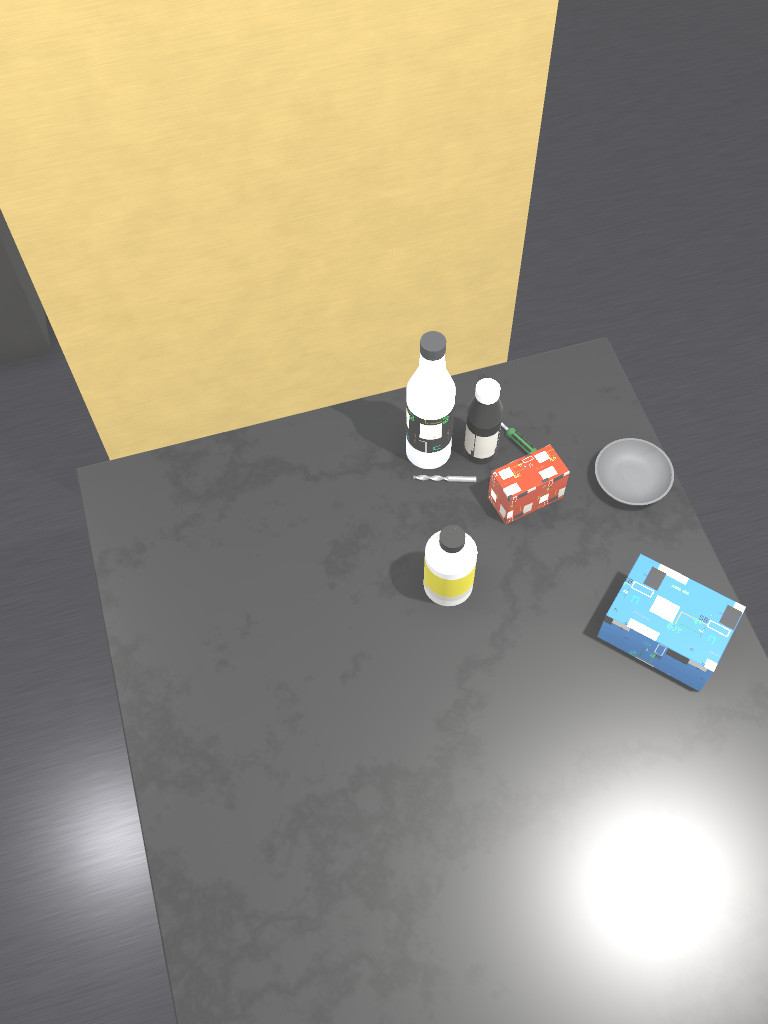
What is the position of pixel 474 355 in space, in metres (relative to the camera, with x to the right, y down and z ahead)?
(0.172, -0.297, 2.053)

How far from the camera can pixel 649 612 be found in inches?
49.33

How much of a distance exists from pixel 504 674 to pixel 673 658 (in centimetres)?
19.6

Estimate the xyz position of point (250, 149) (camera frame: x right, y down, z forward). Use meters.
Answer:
(-0.183, -0.498, 1.486)

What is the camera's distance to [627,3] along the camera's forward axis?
304.8 cm

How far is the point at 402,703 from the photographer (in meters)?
1.271

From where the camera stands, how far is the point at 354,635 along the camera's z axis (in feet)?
4.312

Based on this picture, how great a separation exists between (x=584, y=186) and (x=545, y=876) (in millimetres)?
1975

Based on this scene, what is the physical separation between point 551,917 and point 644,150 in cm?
215.9

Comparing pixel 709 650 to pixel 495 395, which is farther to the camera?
pixel 495 395

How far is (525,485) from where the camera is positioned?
133.9 centimetres

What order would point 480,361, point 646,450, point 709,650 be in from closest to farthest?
point 709,650
point 646,450
point 480,361

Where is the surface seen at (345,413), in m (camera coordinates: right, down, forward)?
(-0.052, -0.134, 1.475)

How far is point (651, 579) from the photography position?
4.179ft

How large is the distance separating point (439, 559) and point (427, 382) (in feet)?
0.694

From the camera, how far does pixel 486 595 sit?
1338mm

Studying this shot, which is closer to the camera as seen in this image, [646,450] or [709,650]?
[709,650]

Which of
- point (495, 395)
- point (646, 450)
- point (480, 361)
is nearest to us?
point (495, 395)

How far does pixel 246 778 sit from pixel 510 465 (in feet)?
1.623

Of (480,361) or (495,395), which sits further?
(480,361)

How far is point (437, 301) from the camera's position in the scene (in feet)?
6.180

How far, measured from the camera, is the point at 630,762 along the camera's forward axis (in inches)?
48.57

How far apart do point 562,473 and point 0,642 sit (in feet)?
4.188
